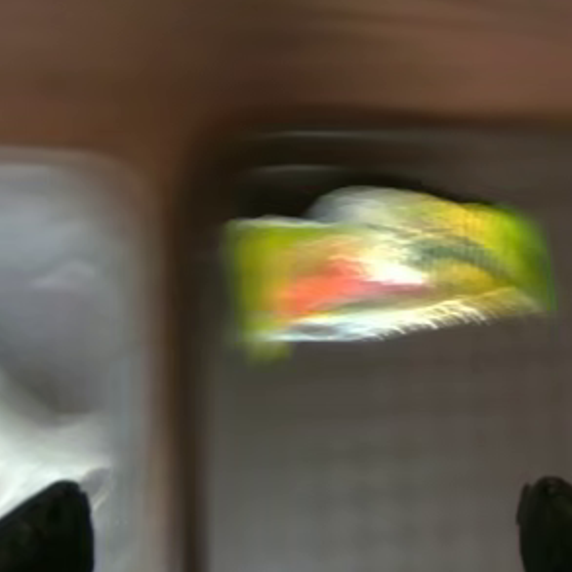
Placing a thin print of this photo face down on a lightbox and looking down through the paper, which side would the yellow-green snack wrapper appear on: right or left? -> left
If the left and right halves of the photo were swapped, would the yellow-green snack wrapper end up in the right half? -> no
